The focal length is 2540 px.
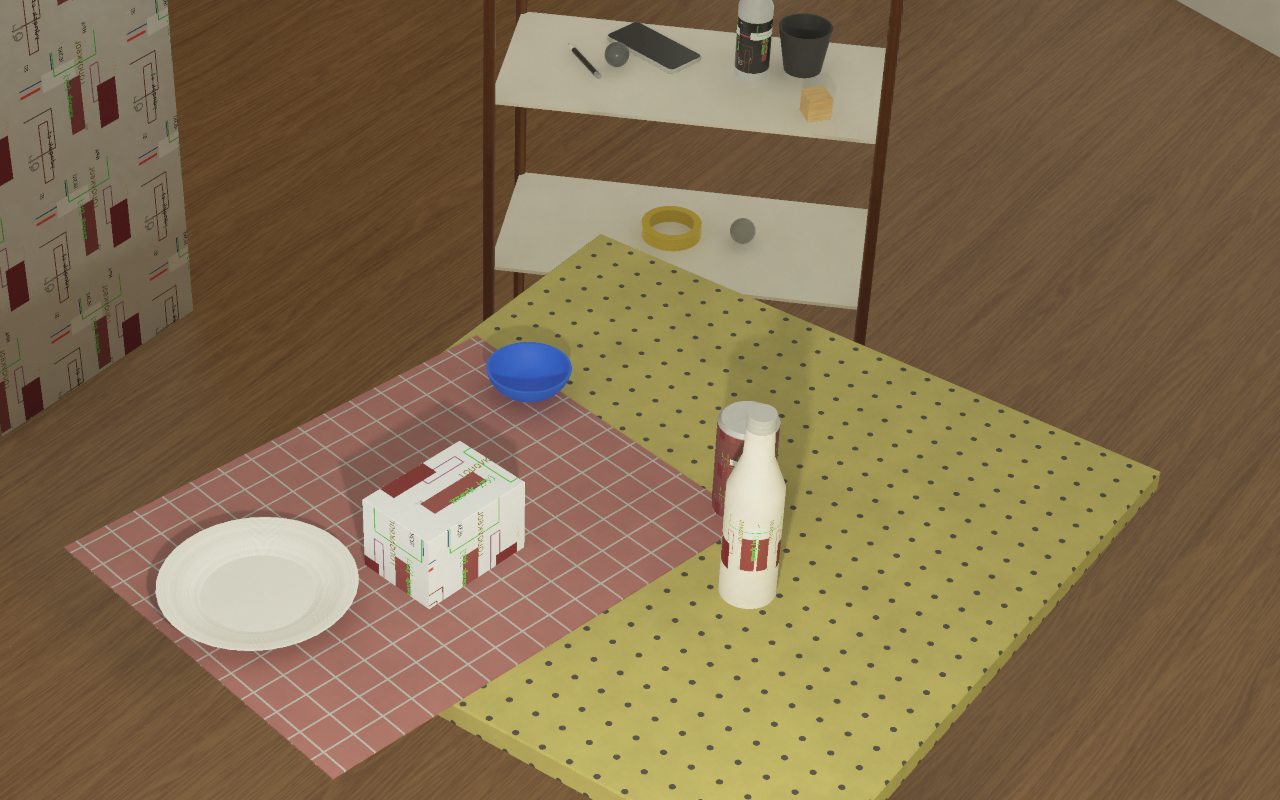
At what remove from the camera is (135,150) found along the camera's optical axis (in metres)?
4.247

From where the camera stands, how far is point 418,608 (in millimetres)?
2576

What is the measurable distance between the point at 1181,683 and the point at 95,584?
168.9 cm

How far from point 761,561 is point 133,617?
1.633 meters

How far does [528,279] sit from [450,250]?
17.2 cm

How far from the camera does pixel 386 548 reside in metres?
2.581

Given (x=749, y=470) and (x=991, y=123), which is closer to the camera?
(x=749, y=470)

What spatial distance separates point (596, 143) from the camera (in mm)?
5059

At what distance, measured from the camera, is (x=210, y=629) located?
8.281 feet

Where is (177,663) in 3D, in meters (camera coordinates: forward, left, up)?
(3.832, 0.699, -0.398)

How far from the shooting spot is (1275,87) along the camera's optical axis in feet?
17.521

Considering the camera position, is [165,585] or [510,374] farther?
[510,374]

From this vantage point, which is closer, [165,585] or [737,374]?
[165,585]

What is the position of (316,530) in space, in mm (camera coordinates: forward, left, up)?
(2638, 337, -136)

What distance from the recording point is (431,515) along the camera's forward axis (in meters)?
2.555

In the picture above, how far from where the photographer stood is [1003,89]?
5.290 m

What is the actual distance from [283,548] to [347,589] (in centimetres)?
10.2

